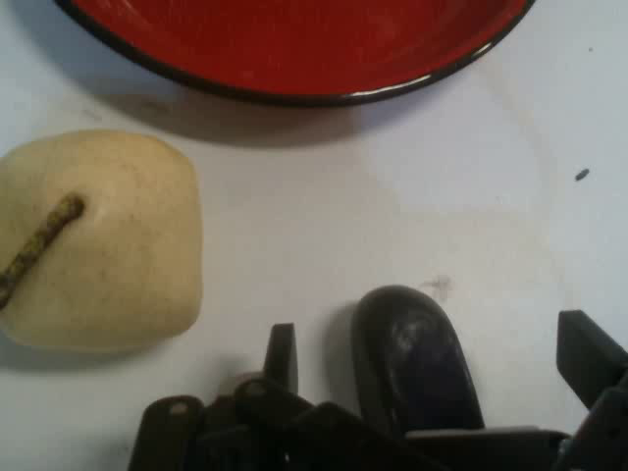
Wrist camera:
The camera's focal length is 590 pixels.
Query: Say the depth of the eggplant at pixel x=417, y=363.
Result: 7.8 inches
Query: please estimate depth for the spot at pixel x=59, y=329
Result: 6.4 inches
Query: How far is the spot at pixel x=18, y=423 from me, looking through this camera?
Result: 8.4 inches
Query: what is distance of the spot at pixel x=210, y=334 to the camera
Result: 9.0 inches
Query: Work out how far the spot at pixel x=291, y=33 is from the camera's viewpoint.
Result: 10.4 inches
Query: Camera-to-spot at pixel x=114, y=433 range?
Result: 8.5 inches
